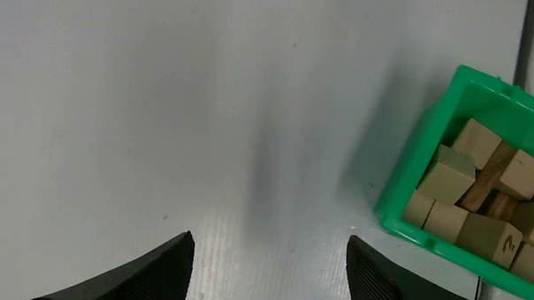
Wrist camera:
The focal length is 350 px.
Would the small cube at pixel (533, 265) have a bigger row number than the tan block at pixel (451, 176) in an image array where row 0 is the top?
yes
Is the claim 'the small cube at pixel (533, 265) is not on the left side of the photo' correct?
yes
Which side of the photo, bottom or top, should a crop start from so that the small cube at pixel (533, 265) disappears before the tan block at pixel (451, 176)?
bottom
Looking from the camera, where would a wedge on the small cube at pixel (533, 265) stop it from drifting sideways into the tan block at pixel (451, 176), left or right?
left
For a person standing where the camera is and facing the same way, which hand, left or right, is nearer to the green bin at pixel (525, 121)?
right
